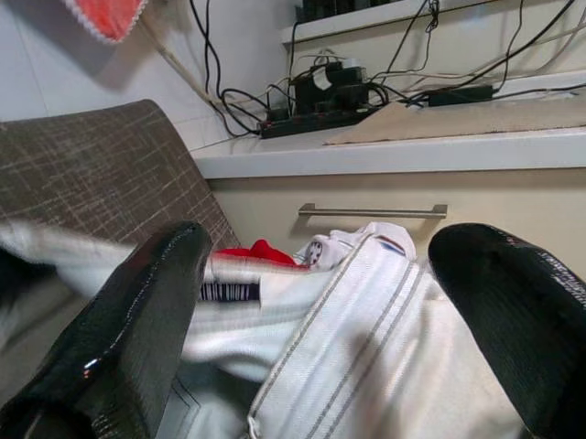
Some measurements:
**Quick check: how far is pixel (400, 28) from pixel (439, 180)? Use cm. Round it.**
54cm

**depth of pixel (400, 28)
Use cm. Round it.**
83cm

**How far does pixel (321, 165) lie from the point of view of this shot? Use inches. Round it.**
19in

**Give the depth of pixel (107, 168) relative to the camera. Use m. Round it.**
0.45m

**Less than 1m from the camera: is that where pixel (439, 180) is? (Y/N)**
Y

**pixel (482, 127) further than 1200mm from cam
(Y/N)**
N

